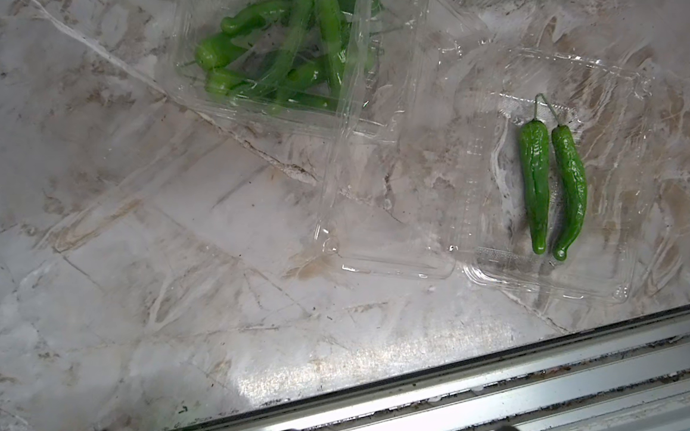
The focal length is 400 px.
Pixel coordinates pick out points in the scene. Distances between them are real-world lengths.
how far apart pixel <22, 406> and pixel <524, 31>
51.1 cm
How far away from the viewer does pixel <22, 406> sit?
29.0 cm
Determine whether pixel <92, 157> or pixel <524, 31> is closer to the camera.
pixel <92, 157>
Please tell me the depth of pixel <526, 63> as seen from the camera.
37.4 cm
How far does pixel <121, 430> lie from the point of view of this shot?
30.3 cm
What distance separates pixel <258, 82> from the camera?
28.6 cm
What's the 3D distance pixel <258, 82> to pixel <526, 63>?
24.1 cm
distance camera pixel <242, 148>
32.6 cm
